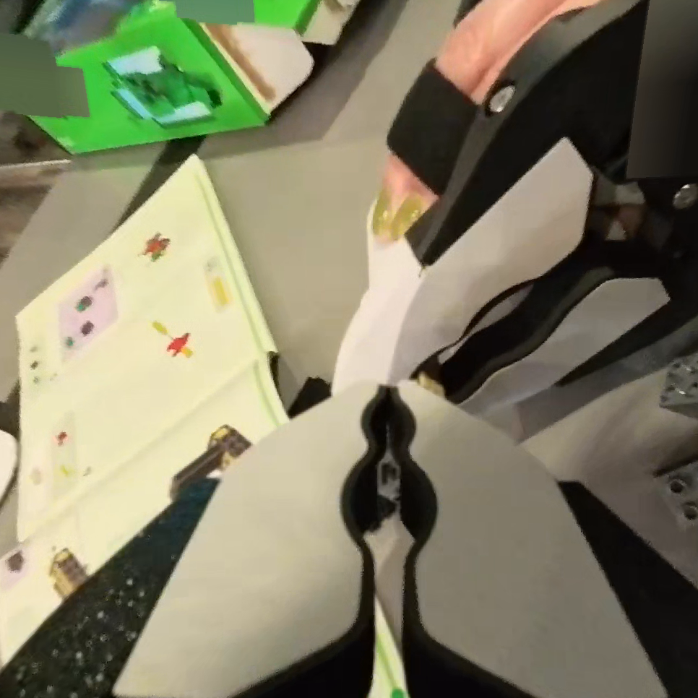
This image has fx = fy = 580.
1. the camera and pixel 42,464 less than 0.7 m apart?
yep
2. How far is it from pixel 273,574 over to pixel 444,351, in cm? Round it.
11
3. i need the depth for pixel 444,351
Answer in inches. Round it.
7
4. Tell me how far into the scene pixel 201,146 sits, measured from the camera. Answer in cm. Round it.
42
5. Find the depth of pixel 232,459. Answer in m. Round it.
0.23
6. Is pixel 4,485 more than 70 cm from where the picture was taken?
nope
